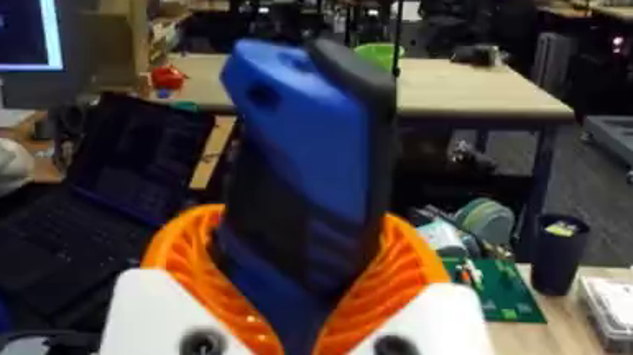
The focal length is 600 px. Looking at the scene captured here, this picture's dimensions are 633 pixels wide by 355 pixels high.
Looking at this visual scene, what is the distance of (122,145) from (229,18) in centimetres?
363.6

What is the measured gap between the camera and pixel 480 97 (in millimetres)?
2413

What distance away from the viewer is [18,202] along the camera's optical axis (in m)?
1.52

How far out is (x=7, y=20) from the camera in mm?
1773

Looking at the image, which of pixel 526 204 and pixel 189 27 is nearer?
pixel 526 204

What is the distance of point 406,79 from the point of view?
8.812 ft

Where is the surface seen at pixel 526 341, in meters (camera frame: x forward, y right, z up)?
(0.784, 0.268, -0.210)

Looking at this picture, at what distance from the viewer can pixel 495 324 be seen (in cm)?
81.8

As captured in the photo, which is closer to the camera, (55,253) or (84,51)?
(55,253)

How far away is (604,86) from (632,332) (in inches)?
176.66

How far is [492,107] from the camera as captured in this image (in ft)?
7.50

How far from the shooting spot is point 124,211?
1025mm

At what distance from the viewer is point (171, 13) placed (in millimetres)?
4199

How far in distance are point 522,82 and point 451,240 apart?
1822 mm

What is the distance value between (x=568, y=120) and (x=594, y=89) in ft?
9.16

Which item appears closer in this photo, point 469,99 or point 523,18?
point 469,99

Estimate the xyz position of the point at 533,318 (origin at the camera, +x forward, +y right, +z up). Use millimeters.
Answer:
(832, 293, -191)
